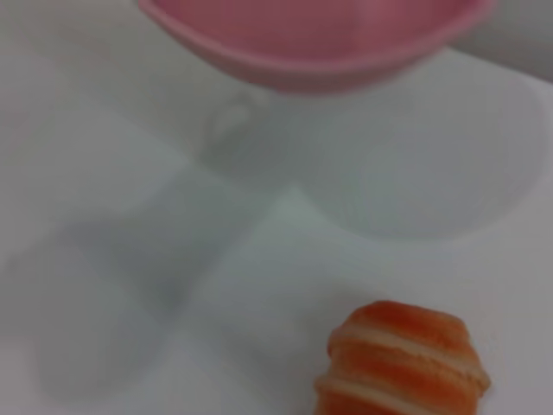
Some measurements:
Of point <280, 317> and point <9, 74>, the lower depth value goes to point <280, 317>.
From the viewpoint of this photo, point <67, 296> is 263 mm away.
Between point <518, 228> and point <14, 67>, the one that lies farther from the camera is point <14, 67>.
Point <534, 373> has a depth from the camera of 226 mm.
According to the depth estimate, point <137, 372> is 239 mm from the camera.
